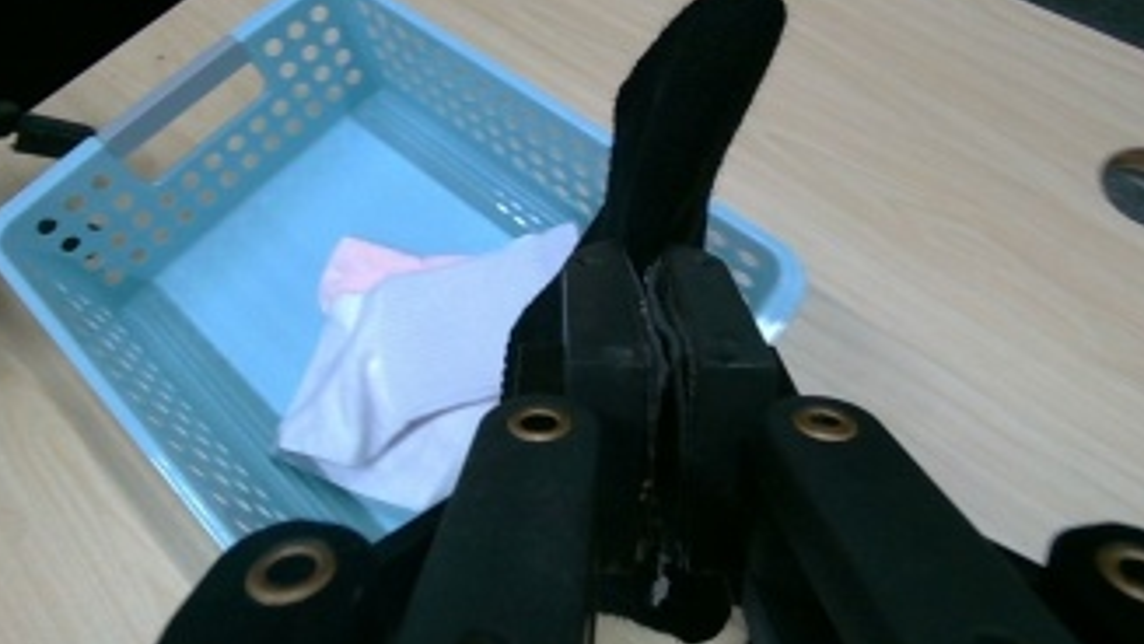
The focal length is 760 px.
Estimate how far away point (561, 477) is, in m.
0.06
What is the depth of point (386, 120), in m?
0.44
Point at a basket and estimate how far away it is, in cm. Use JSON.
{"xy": [131, 194], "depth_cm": 36.9}
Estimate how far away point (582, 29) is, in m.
0.46
